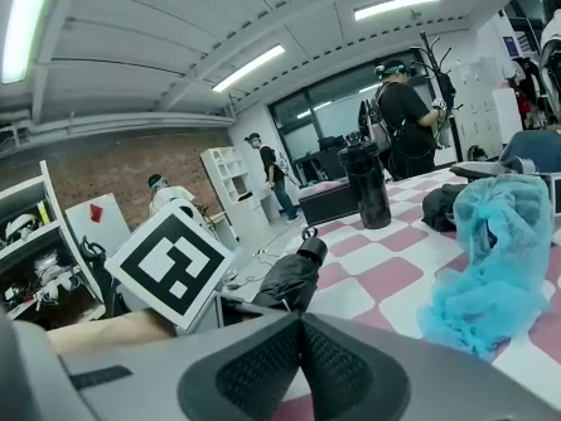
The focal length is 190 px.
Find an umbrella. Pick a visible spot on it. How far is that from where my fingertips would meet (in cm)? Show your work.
Where the fingertips would meet: pixel (293, 312), depth: about 10.7 cm
Umbrella: pixel (283, 280), depth: about 20.7 cm
Ahead = object depth - fingertip depth = 20.7 - 10.7 = 10.0 cm
Right of the fingertips: about -1.7 cm
Down from the fingertips: about 1.1 cm
Straight-line distance = sqrt(ahead^2 + right^2 + down^2) = sqrt(10.0^2 + (-1.7)^2 + 1.1^2) = 10.2 cm
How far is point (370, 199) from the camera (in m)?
0.394
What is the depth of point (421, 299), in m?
0.202
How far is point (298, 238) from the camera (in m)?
0.539
